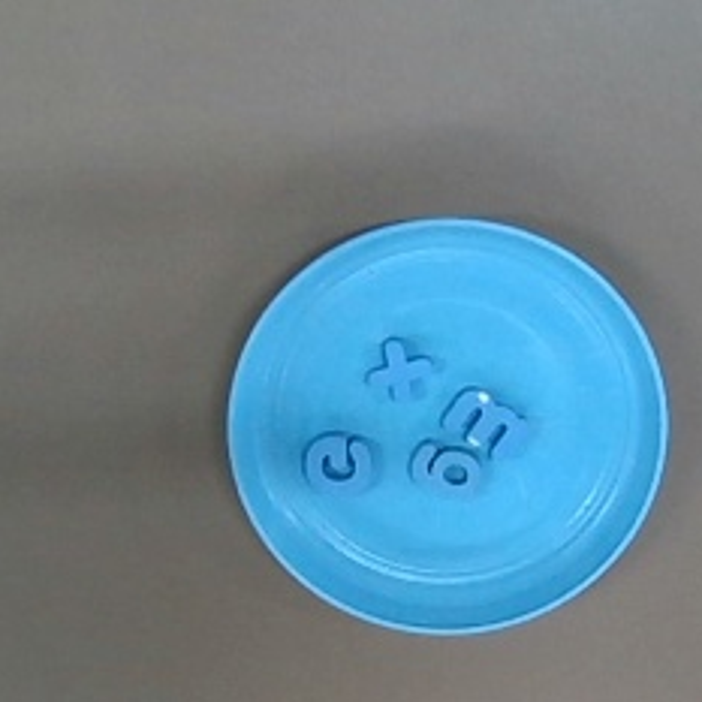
**Question:** How wide should I open the fingers to get around the blue plate at (447, 399) (millimetres)? Answer in JSON.
**Answer:** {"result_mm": 196}

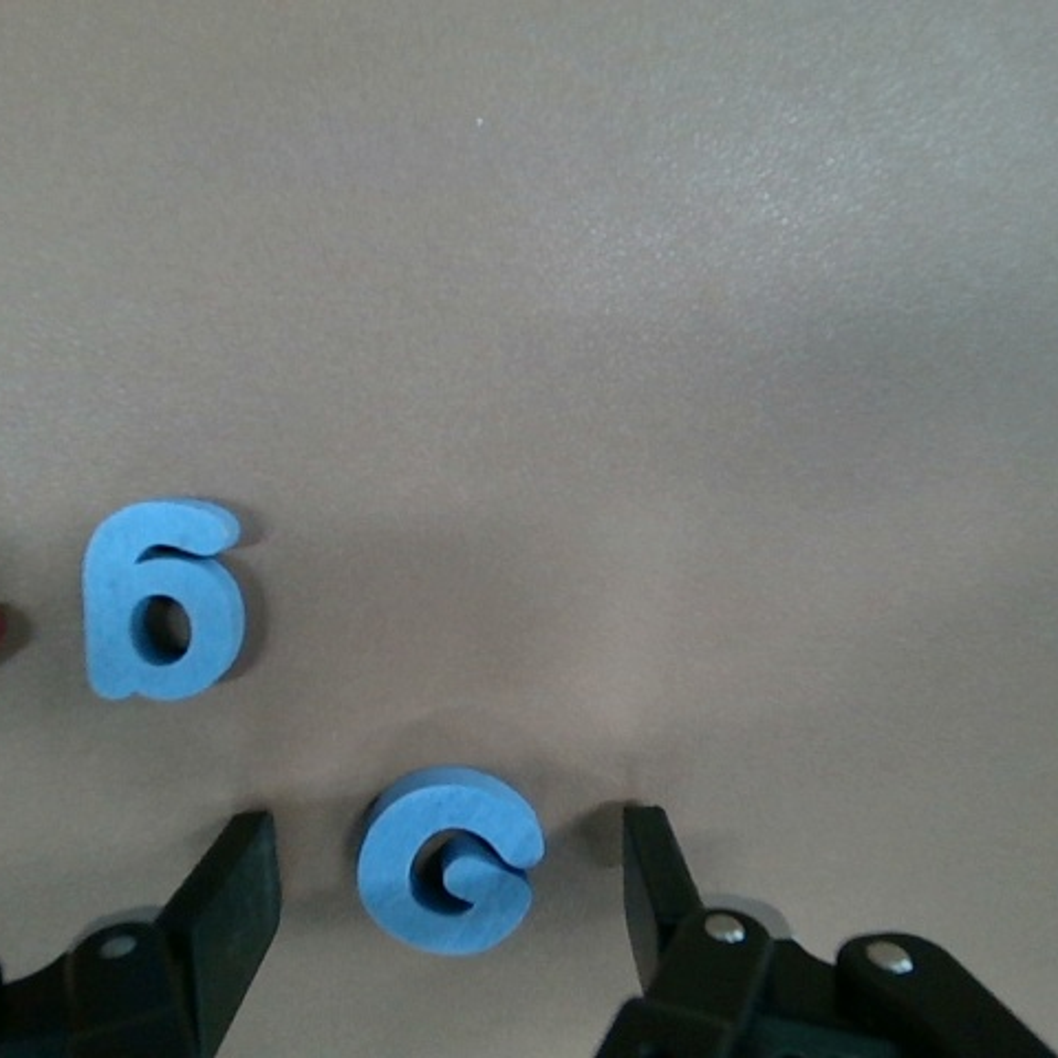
**Question:** How wide should I open the fingers to get around the blue letter at (139, 552) (millimetres)? Answer in JSON.
**Answer:** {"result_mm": 25}

